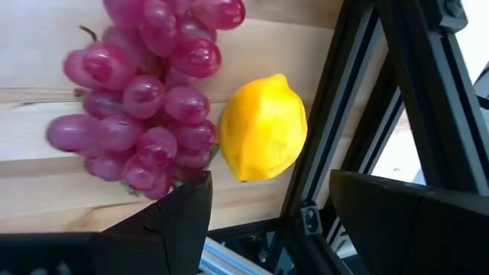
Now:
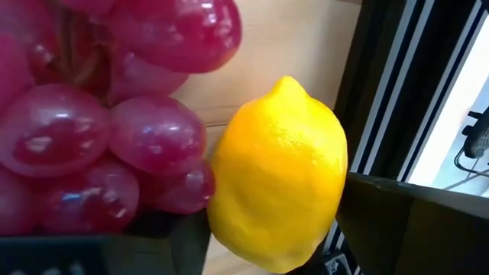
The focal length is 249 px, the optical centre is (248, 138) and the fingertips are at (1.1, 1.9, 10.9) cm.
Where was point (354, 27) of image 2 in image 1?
[330, 44]
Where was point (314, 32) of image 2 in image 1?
[300, 48]
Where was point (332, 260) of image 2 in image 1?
[307, 208]
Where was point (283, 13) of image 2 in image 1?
[280, 34]
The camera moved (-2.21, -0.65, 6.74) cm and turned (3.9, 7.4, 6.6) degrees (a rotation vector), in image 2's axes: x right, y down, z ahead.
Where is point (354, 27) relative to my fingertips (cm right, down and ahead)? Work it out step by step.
Match in image 1: (330, 44)
Lens distortion: small
Corrected for the turn = (330, 44) rotated by (-3.9, -7.4, -6.6) degrees = (285, 59)
Parallax in x = 285 - 354 = -69 px
Pixels from centre = 285 - 248 = 37 px
Depth = (focal length * move right - pixels from centre * move ahead) / parallax = (249 * (-2.21) - 37 * 6.74) / (-69) = (-550.29 - 249.38) / (-69) = -799.67 / (-69) = 11.6 cm
Right of the camera = (x - centre x) * depth / focal length = (354 - 248) * 11.6 / 249 = 4.9 cm
Down from the camera = (y - centre y) * depth / focal length = (27 - 138) * 11.6 / 249 = -5.2 cm
From the fingertips = (right, down, depth) - fingertips = (4.9, -5.2, 11.6) - (1.1, 1.9, 10.9) = (3.8, -7.1, 0.7) cm
Would closing now pinch that exact spot? no
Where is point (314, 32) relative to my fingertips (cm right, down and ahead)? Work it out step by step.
Match in image 1: (300, 48)
Lens distortion: small
Corrected for the turn = (300, 48) rotated by (-3.9, -7.4, -6.6) degrees = (257, 65)
Parallax in x = 257 - 314 = -57 px
Pixels from centre = 257 - 248 = 9 px
Depth = (focal length * move right - pixels from centre * move ahead) / parallax = (249 * (-2.21) - 9 * 6.74) / (-57) = (-550.29 - 60.66) / (-57) = -610.95 / (-57) = 10.7 cm
Right of the camera = (x - centre x) * depth / focal length = (314 - 248) * 10.7 / 249 = 2.8 cm
Down from the camera = (y - centre y) * depth / focal length = (32 - 138) * 10.7 / 249 = -4.6 cm
From the fingertips = (right, down, depth) - fingertips = (2.8, -4.6, 10.7) - (1.1, 1.9, 10.9) = (1.7, -6.5, -0.2) cm
Would closing now pinch that exact spot? no
